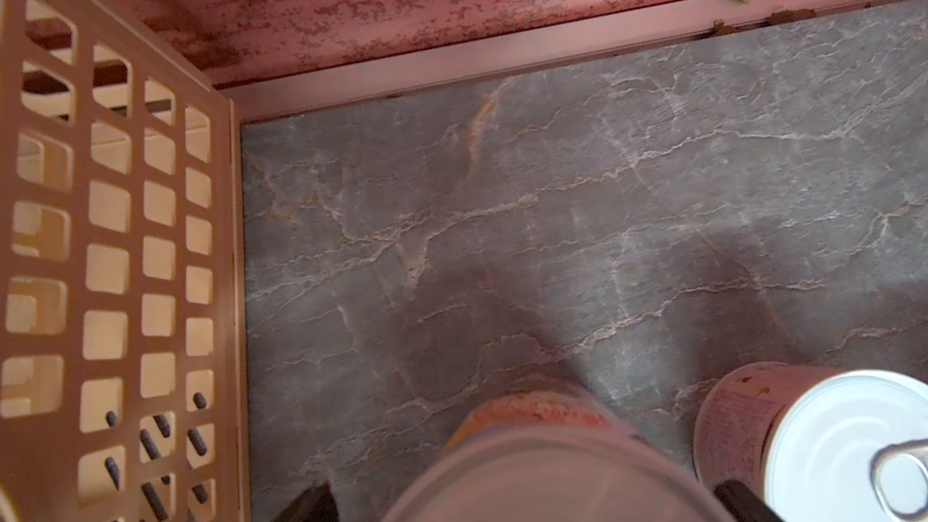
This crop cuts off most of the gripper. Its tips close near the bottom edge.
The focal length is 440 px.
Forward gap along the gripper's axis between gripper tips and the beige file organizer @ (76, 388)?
about 39 mm
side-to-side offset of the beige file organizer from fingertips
left: 135 mm
